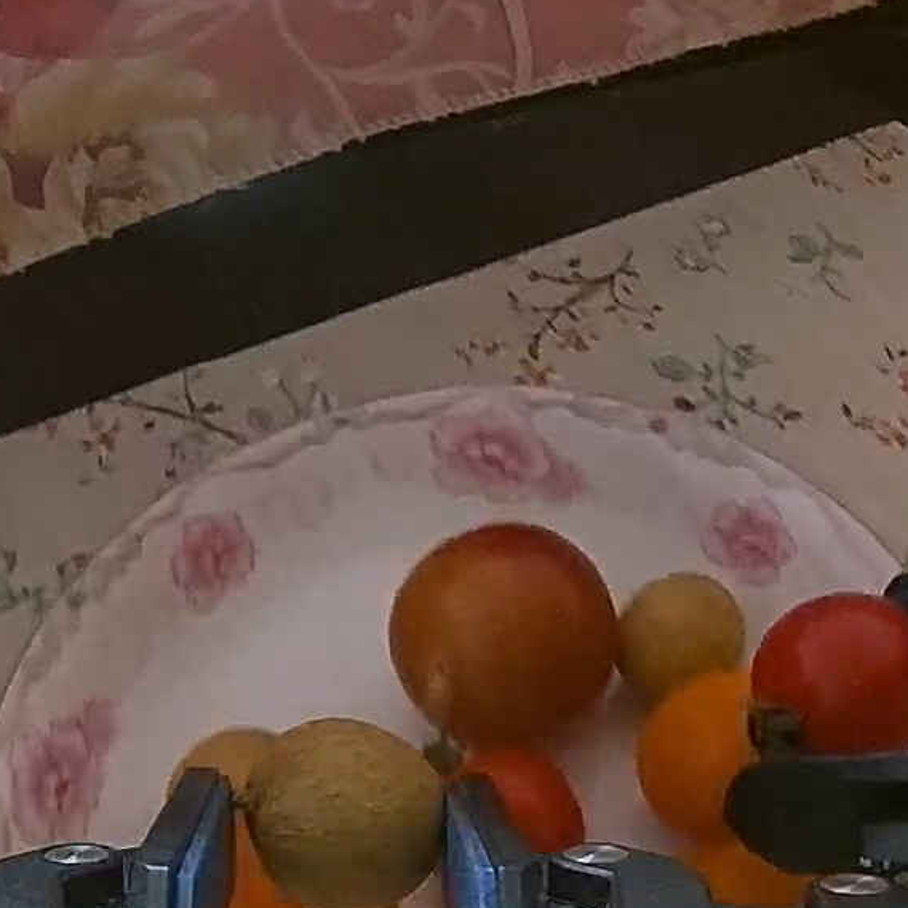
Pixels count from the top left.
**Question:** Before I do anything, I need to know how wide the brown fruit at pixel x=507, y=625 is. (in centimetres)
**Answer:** 4.1

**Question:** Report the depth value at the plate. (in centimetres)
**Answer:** 25.1

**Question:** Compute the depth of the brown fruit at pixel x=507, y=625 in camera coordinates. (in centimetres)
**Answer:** 21.1

